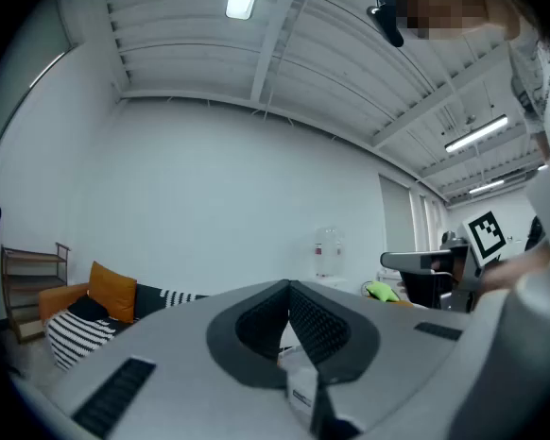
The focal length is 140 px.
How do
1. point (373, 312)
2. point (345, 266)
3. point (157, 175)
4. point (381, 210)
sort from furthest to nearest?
point (381, 210), point (345, 266), point (157, 175), point (373, 312)

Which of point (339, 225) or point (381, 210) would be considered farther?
point (381, 210)

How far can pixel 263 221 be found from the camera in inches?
53.15

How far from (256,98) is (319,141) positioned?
39.21 inches

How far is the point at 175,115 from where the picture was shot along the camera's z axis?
49.84 inches

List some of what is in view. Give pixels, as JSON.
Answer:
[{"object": "orange pillow", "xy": [113, 292]}]

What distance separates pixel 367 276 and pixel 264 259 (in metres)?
1.371

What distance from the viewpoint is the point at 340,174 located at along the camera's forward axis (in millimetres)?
1746

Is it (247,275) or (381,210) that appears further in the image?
(381,210)

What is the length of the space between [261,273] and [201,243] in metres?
0.588

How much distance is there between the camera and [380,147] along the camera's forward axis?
1880 mm

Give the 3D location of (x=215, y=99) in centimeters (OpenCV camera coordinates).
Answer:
(-70.8, -138.2, 128.9)

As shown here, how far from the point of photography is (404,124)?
1230 mm

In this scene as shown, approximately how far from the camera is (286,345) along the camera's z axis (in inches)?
46.27

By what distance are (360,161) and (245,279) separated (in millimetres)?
2300

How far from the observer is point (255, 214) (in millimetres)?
1343

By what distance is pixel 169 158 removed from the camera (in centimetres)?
119.5

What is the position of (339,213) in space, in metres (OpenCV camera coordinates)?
(0.779, -0.071, 1.613)
